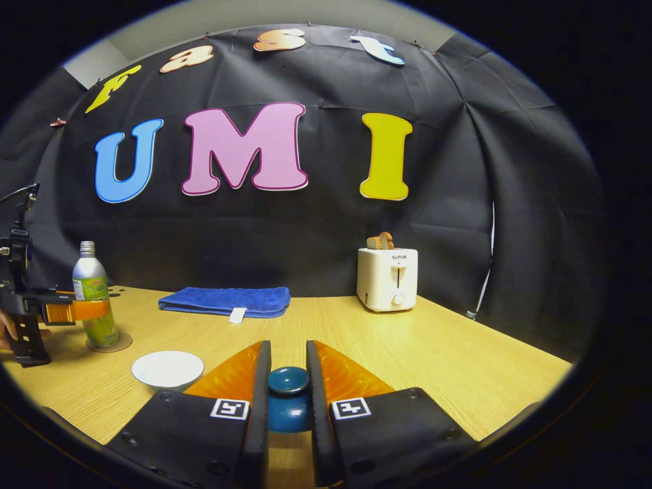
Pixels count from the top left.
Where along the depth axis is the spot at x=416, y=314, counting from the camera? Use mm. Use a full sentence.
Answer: The range from the camera to the spot at x=416, y=314 is 467 millimeters.
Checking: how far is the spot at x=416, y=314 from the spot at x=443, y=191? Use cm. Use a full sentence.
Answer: The segment joining the spot at x=416, y=314 and the spot at x=443, y=191 has a length of 43.0 centimeters.
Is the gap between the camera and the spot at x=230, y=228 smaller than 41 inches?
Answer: Yes
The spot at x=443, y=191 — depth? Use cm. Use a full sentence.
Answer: Seen from the camera, the spot at x=443, y=191 lies at a depth of 60.8 centimeters.
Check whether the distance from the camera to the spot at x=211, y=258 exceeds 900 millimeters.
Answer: No
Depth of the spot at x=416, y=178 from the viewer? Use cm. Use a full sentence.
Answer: The range from the camera to the spot at x=416, y=178 is 61.2 centimeters.
